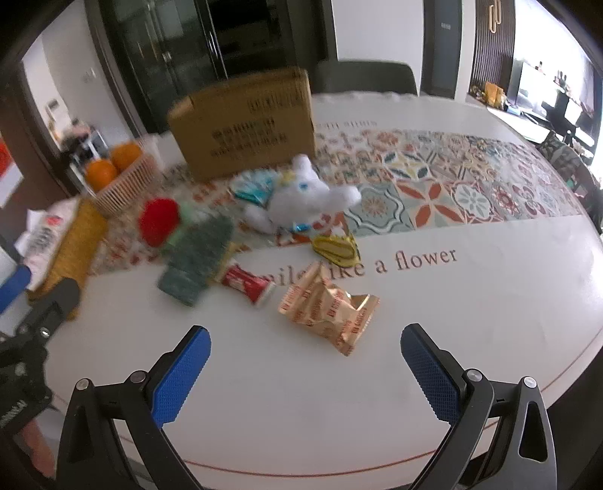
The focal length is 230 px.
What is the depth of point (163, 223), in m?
0.29
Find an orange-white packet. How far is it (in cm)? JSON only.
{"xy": [315, 303], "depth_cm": 22.2}
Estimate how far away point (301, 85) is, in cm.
27.3
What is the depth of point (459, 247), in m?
0.27
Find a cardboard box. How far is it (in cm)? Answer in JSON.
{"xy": [252, 121], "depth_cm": 31.4}
